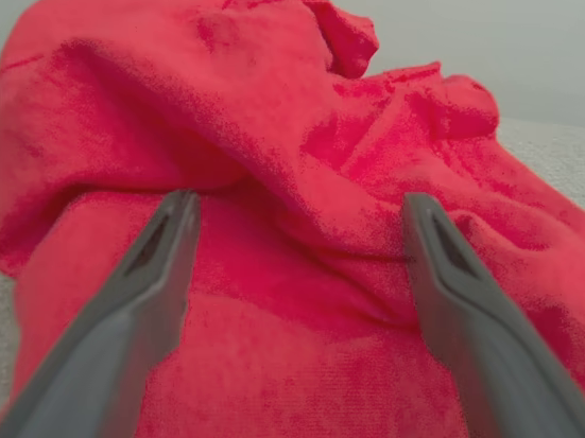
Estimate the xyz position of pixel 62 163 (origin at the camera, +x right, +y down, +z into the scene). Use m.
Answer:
(-0.049, -0.012, 0.108)

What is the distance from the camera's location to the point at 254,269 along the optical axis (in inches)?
4.48

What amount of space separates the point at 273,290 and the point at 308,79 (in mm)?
50

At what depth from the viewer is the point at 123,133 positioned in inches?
4.41

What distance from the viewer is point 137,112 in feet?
0.362

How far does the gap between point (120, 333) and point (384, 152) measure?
78 mm

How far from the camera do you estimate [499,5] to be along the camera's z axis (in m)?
0.577

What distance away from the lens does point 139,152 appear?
0.112 meters

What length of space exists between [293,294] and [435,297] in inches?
1.42

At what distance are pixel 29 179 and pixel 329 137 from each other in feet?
0.218

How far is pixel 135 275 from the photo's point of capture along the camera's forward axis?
0.282ft

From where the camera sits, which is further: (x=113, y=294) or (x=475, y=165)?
(x=475, y=165)

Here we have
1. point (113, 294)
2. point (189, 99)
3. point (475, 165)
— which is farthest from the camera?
point (475, 165)

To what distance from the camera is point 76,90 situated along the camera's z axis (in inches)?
4.42

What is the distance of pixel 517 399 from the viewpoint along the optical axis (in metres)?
0.066

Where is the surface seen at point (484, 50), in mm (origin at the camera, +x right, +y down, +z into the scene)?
(235, -207, 624)

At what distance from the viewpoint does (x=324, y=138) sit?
11.7 centimetres

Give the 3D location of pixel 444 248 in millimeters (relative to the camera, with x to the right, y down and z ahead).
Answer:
(28, 5, 94)

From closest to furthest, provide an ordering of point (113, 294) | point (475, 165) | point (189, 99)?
point (113, 294)
point (189, 99)
point (475, 165)

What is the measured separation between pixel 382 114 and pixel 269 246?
0.044 meters

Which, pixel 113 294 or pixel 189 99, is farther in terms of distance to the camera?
pixel 189 99

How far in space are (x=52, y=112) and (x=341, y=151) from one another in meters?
0.065
